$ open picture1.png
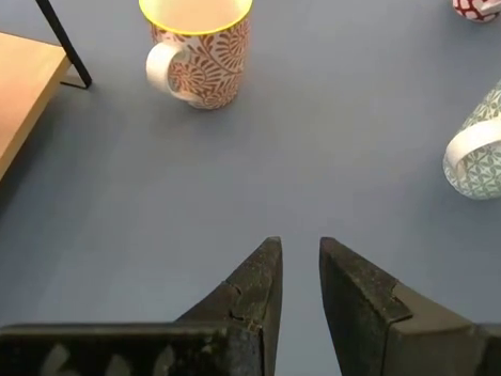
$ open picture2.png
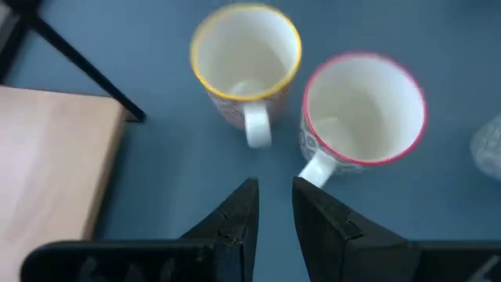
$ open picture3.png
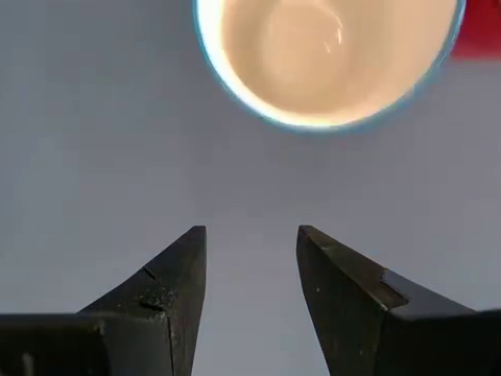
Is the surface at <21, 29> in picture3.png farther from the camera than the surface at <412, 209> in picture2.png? no
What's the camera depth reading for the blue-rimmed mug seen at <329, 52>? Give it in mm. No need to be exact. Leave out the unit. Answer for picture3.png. 205
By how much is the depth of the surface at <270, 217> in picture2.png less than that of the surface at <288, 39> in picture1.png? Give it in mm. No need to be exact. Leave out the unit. 138
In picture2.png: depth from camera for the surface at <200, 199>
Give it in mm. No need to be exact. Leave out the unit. 268
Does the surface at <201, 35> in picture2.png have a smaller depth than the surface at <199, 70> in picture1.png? yes
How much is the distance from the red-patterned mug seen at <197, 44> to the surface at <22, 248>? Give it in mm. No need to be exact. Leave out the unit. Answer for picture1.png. 218
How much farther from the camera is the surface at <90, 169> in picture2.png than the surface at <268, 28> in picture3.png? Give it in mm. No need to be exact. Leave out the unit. 36
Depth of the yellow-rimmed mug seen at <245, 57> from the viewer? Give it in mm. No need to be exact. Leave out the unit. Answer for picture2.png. 227
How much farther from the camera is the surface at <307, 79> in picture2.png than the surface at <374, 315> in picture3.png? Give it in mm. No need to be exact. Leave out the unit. 234
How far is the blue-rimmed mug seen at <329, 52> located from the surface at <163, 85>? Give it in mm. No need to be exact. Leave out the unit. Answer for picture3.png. 106
